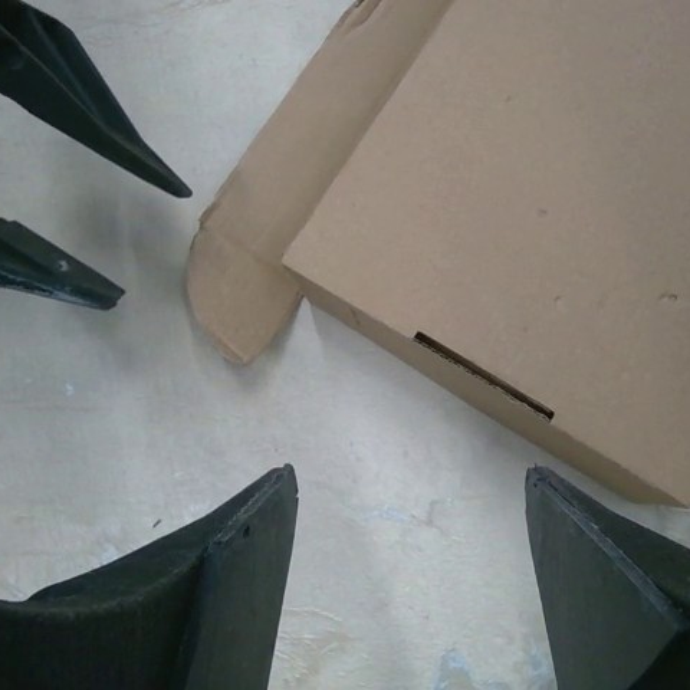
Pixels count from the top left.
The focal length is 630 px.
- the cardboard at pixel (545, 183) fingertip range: 14.4 cm
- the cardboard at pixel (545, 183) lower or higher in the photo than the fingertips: higher
